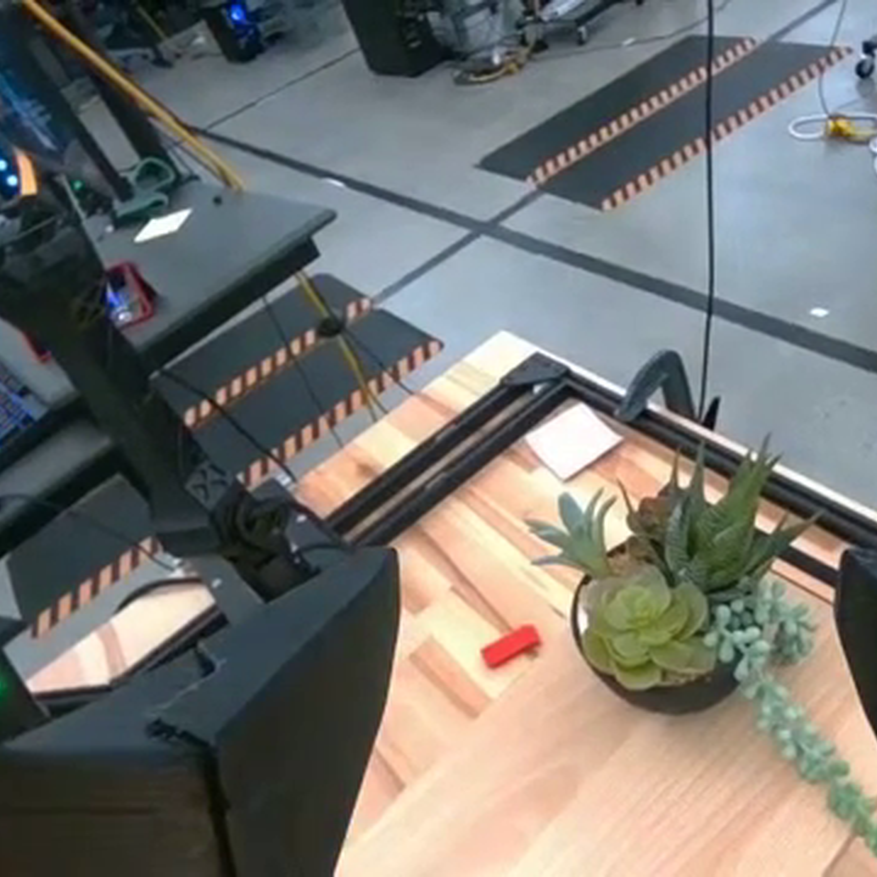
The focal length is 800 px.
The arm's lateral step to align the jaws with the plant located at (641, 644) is 3.4 cm right.
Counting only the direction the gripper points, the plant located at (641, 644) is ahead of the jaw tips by 23.4 cm.
